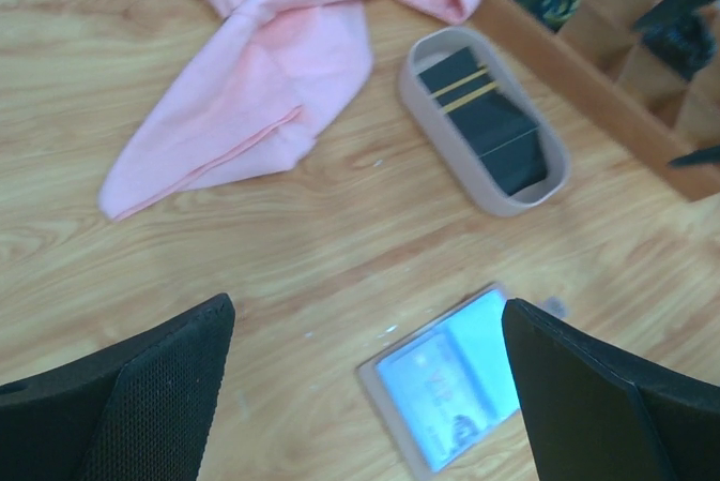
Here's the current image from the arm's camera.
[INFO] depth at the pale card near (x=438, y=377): 379 mm
